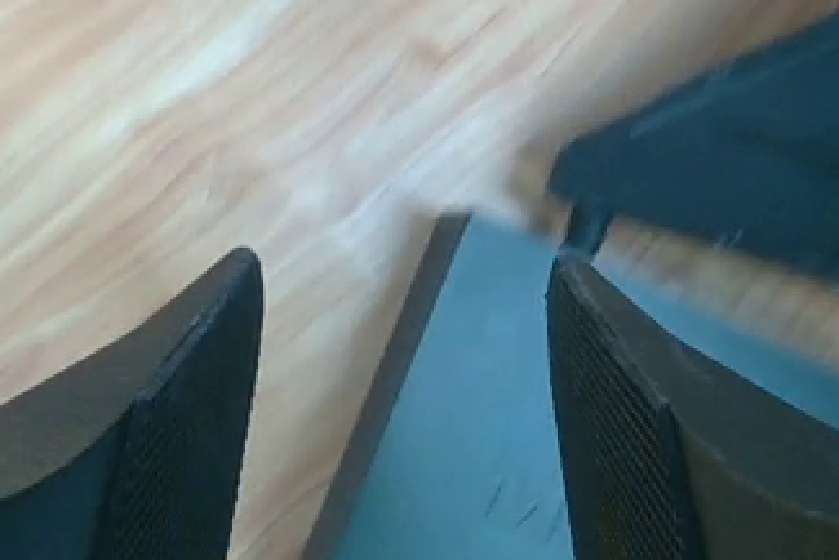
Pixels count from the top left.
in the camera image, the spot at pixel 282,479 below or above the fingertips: Below
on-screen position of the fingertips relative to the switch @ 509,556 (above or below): Above
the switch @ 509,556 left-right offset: Right: 21 mm
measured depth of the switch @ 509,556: 198 mm
